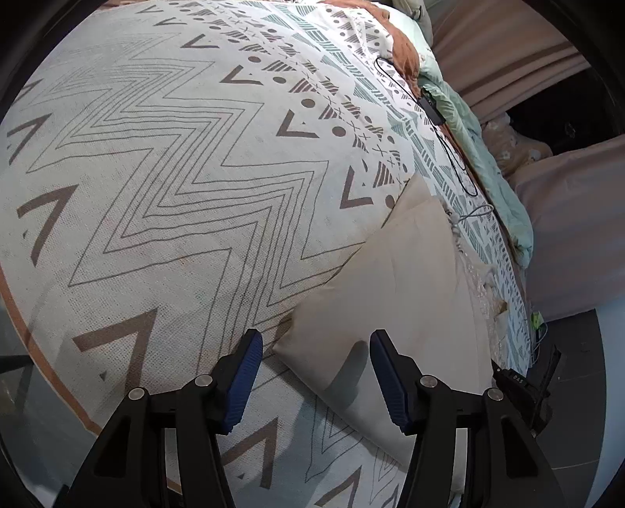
How far into the scene is the surface at (202, 340), counting from the camera? [centimetres]
10 cm.
Compared with the surface at (493, 302), is the small adapter at (429, 107) closer to the camera?
No.
So how far away from us is the bedspread at (156, 176) in this picture? [centimetres]
10 cm.
Estimate the distance from the camera to the surface at (161, 174). [centimetres]
10 cm.
